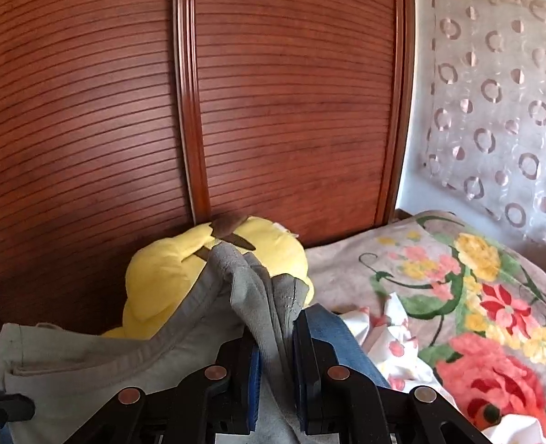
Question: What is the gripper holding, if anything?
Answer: A piece of grey fabric

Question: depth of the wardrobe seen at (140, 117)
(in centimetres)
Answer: 55.2 centimetres

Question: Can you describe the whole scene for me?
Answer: A black gripper is lifting grey fabric in what looks like a bedroom. Behind it are dark reddish-brown slatted wooden doors, a yellow plush-looking item and some white and blue cloth. On the right, there is a colourful floral cover and a sheer curtain patterned with circles.

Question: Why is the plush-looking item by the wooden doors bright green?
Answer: It isn't green; the plush-looking item by the wooden doors is yellow with some brown.

